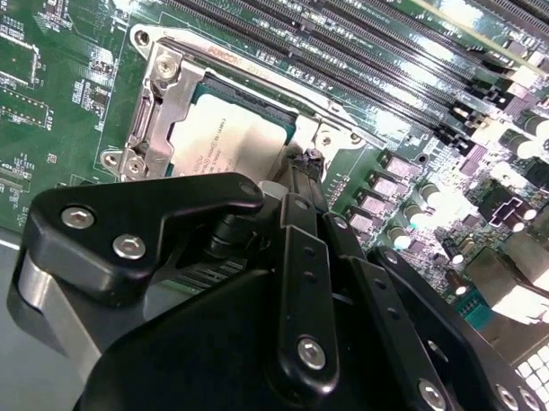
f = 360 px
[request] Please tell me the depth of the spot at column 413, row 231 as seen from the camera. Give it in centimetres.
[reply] 17.6 centimetres
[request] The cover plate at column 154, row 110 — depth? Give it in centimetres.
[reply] 14.2 centimetres
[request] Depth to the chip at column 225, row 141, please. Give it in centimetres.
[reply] 14.6 centimetres
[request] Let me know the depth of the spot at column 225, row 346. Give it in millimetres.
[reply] 66 millimetres
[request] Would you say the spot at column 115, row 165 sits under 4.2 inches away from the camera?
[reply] no
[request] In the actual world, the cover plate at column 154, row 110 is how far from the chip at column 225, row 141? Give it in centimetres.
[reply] 3.1 centimetres
